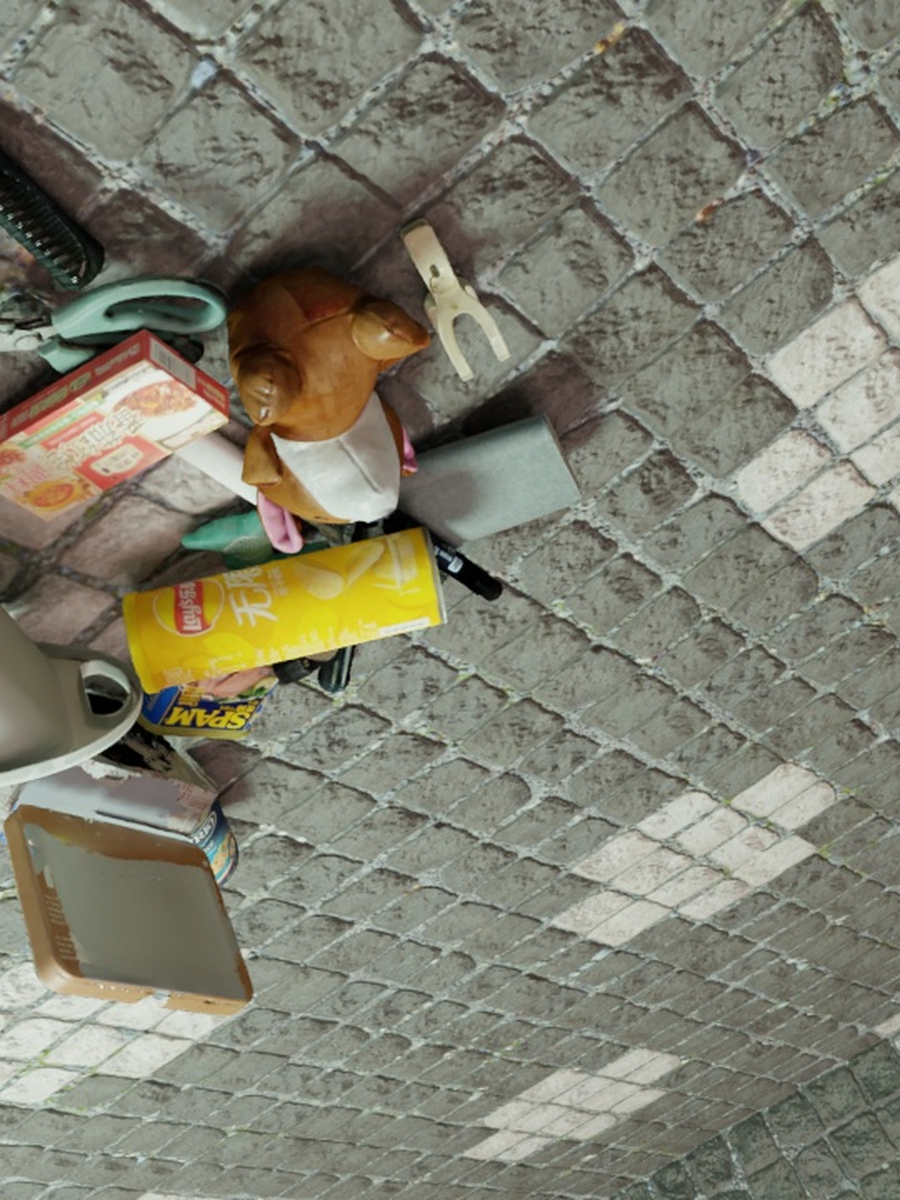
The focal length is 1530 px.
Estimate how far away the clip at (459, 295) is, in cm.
94.7
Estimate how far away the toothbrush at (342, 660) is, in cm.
113.7
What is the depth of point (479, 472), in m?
1.06
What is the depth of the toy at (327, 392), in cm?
94.1
